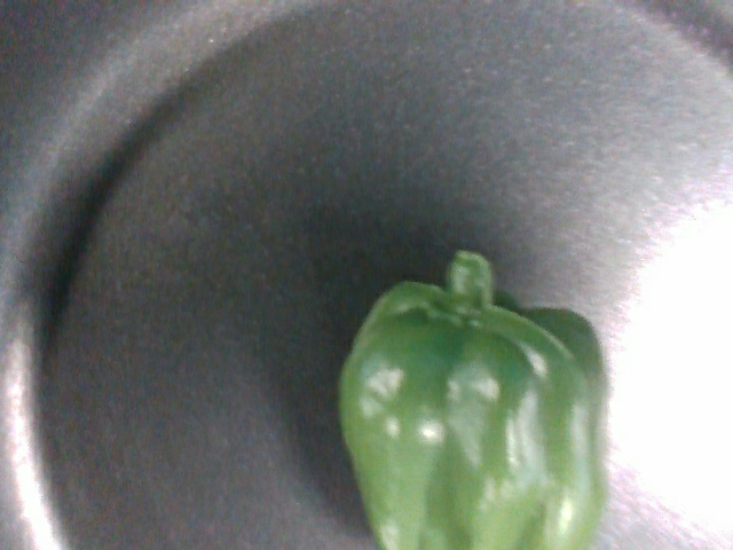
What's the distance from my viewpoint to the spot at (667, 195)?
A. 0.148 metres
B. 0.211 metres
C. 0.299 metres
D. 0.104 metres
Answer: A
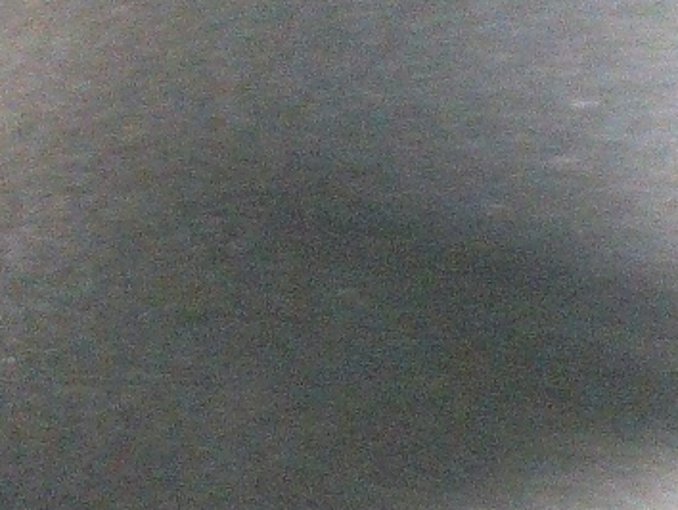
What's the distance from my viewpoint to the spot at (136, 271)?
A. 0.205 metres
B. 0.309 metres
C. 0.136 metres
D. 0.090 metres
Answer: C
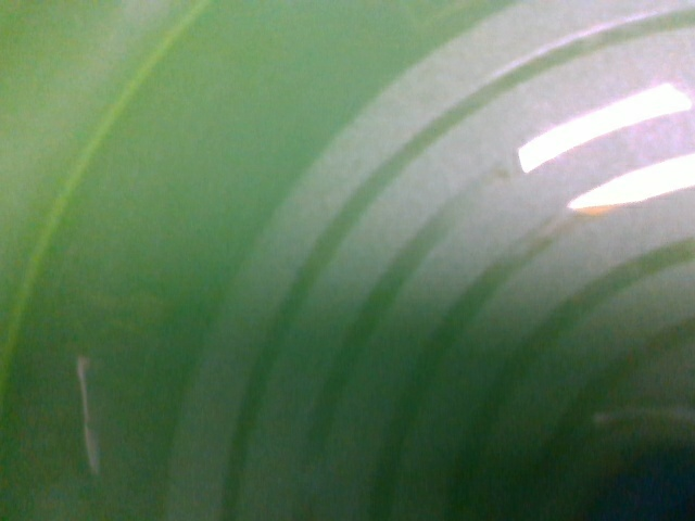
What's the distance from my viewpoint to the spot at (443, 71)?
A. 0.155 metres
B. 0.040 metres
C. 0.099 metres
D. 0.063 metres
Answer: D
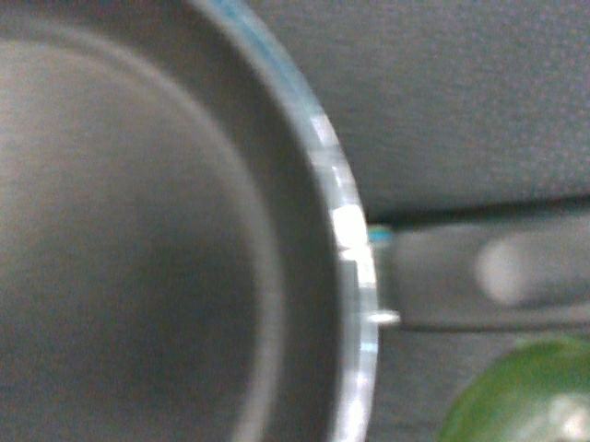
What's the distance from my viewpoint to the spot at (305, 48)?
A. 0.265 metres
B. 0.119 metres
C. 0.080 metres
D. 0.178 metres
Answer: D
